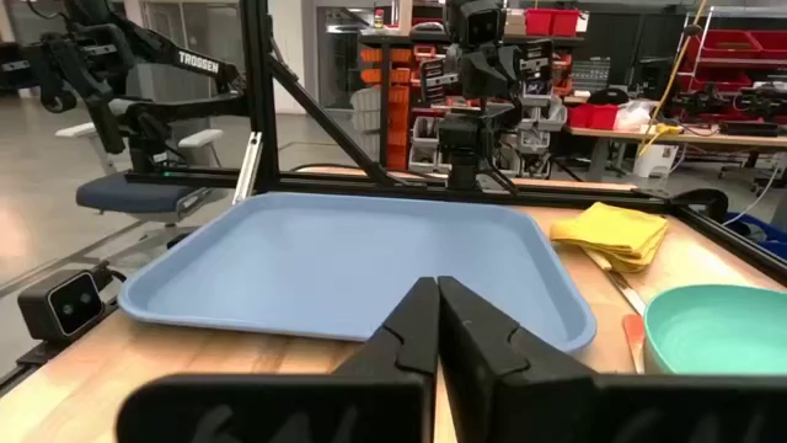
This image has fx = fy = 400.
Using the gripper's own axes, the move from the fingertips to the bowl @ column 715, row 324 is 29cm to the right, 16cm down and 22cm forward.
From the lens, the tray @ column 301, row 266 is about 48cm away.
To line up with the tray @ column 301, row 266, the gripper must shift left.
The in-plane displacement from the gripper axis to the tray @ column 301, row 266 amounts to 12cm to the left and 16cm down.
